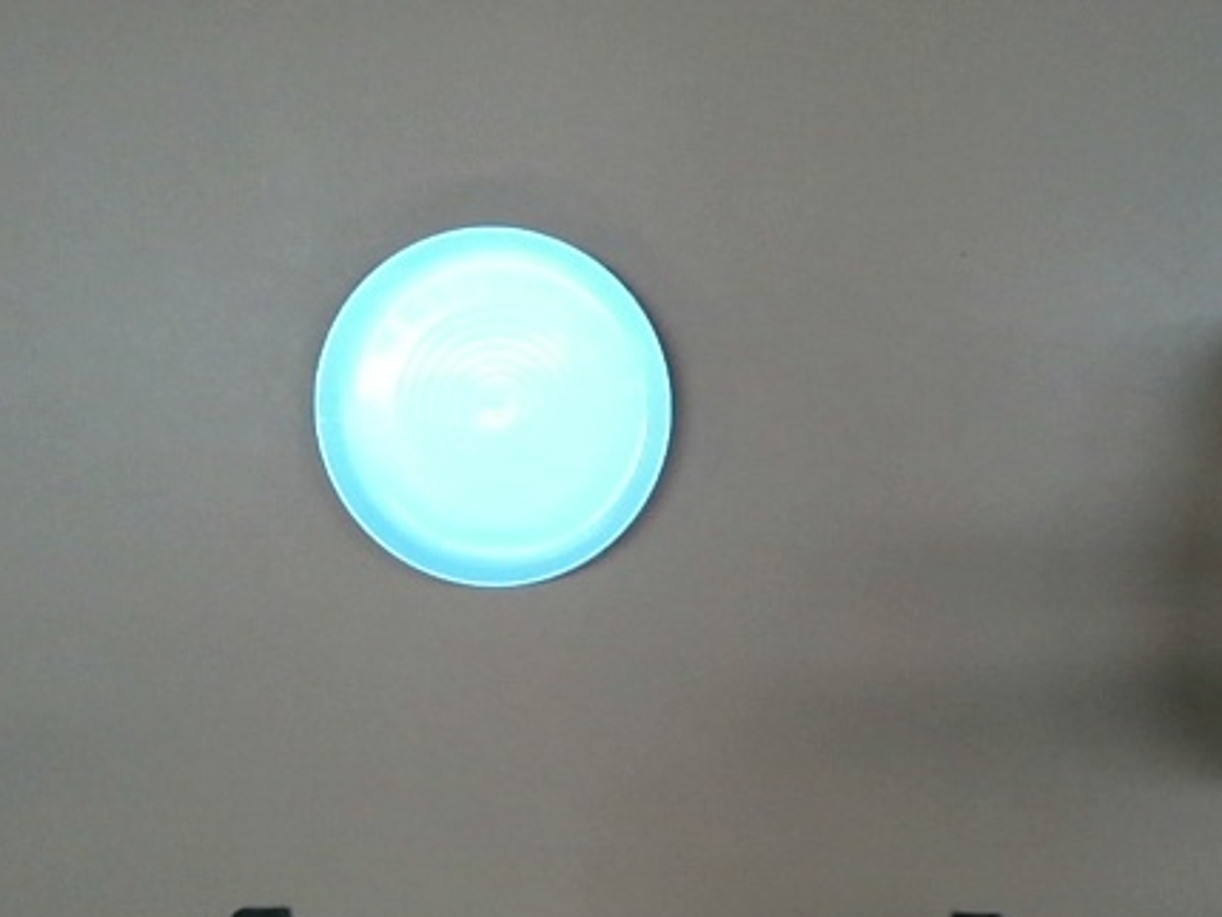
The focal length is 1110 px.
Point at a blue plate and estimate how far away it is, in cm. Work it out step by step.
Position in the image: (494, 402)
Opposite edges: (494, 229), (494, 585)
Size in the image = 585 − 229 = 356 px
Real size ≈ 18.5 cm
Depth = focal length × real size ÷ size in the image = 1110 × 18.5 ÷ 356 = 57.7 cm
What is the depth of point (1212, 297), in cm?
58.4
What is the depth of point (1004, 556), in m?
0.60
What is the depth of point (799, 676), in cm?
60.7
